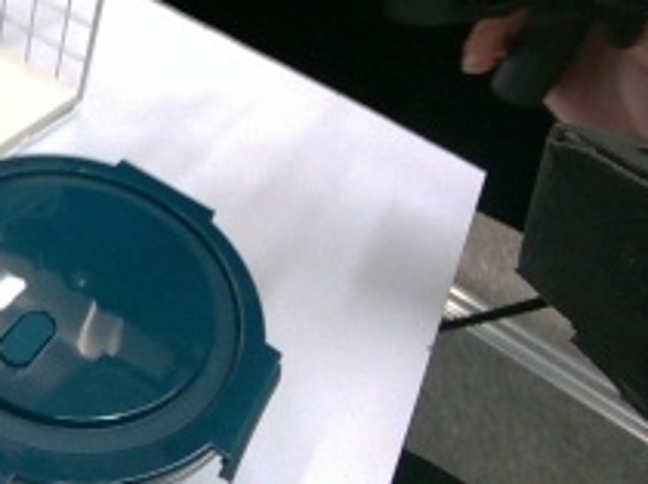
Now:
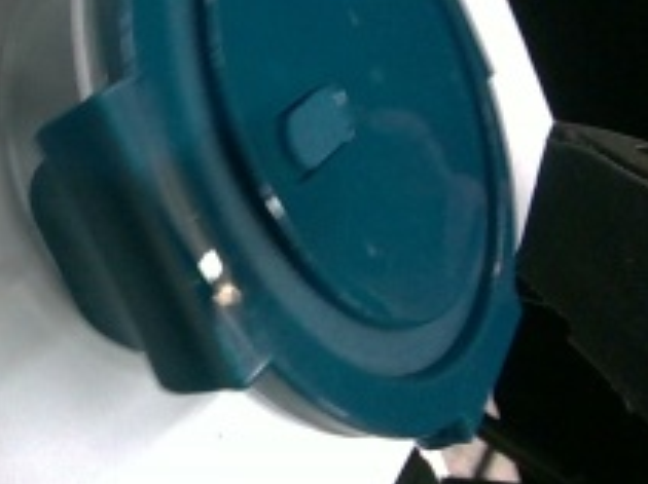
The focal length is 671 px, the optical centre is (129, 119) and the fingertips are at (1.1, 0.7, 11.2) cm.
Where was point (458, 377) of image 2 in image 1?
[200, 422]
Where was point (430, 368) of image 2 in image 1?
[186, 425]
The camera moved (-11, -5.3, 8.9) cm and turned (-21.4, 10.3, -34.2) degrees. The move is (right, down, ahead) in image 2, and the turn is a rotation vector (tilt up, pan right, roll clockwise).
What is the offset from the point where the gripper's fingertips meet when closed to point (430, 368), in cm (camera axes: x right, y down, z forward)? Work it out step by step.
Same point in image 1: (186, 425)
Lens distortion: small
Without the rotation = (186, 425) rotated by (21.4, -10.3, 34.2) degrees = (-29, 118)
Disparity in x = -29 - 430 = -459 px
Pixels from centre = -29 - 129 = -158 px
Depth = (focal length * move right - pixels from centre * move ahead) / disparity = (671 * (-11) - (-158) * 8.9) / (-459) = (-7381 - (-1406.2)) / (-459) = -5974.8 / (-459) = 13.0 cm
Right of the camera = (x - centre x) * depth / focal length = (430 - 129) * 13.0 / 671 = 5.8 cm
Down from the camera = (y - centre y) * depth / focal length = (368 - 119) * 13.0 / 671 = 4.8 cm
From the fingertips = (right, down, depth) - fingertips = (5.8, 4.8, 13.0) - (1.1, 0.7, 11.2) = (4.7, 4.1, 1.8) cm
If I closed now, would that point be between the fingertips? no
